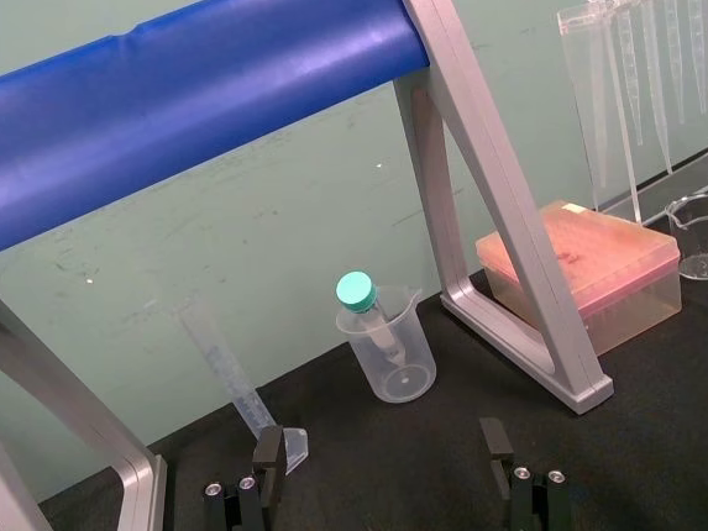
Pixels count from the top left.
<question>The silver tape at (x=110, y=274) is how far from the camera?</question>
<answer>Silver tape not found.</answer>
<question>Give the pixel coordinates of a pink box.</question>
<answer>(x=583, y=268)</answer>
